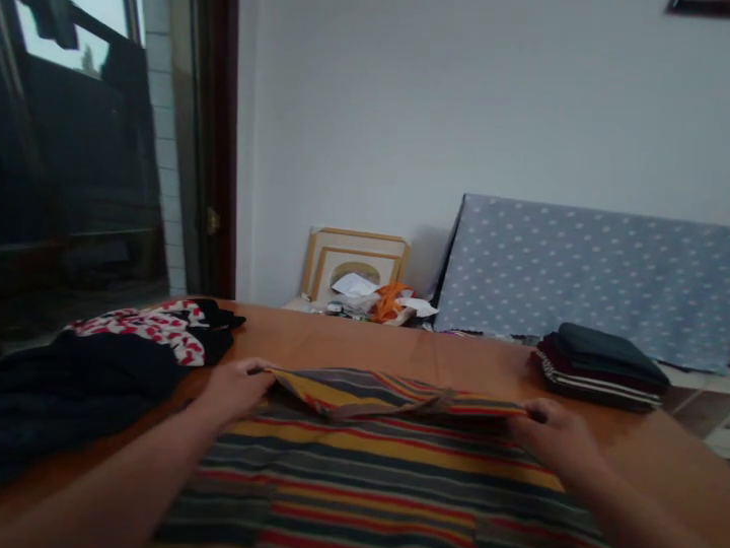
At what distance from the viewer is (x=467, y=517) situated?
0.311m

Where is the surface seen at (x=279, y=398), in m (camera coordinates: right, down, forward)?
(-0.138, 0.267, 0.495)

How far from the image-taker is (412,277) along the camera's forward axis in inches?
74.64

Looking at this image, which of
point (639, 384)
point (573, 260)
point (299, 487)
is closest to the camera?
point (299, 487)

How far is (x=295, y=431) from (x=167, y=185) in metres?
1.397

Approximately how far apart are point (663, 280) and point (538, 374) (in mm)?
1051

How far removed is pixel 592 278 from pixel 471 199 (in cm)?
65.6

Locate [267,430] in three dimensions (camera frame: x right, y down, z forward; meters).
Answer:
(-0.133, 0.283, 0.412)

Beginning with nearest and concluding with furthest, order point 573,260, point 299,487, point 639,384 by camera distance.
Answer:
point 299,487, point 639,384, point 573,260

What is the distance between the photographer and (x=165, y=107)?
4.175ft

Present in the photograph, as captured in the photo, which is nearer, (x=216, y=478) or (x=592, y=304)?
(x=216, y=478)

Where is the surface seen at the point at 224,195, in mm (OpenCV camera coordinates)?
(-551, -400, 1329)

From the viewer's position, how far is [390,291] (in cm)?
146.5

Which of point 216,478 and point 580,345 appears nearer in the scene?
point 216,478

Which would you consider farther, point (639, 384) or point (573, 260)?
point (573, 260)

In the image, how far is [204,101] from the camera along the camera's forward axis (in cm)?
119.6

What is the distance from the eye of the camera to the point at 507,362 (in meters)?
0.751

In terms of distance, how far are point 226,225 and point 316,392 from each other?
1181 millimetres

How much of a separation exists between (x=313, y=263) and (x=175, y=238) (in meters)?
0.617

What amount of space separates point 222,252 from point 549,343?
127.0 centimetres

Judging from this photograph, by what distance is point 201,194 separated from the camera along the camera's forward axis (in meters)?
1.295

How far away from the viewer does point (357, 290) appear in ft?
5.050

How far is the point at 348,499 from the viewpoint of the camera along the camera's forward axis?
0.315 metres
